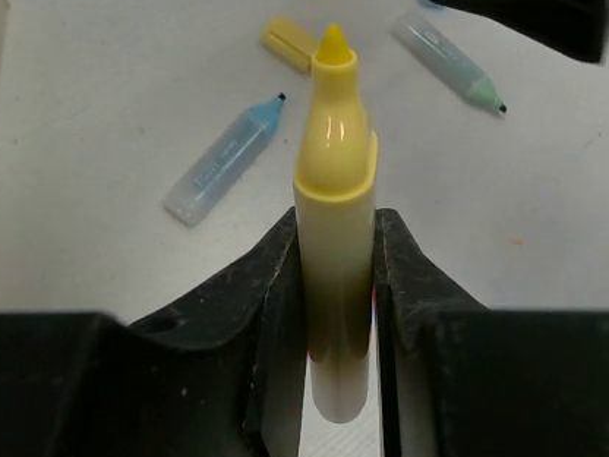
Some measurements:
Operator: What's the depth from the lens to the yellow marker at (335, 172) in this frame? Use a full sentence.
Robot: The distance from the camera to the yellow marker at (335, 172) is 9.4 centimeters.
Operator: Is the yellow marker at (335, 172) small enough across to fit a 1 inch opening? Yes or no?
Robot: yes
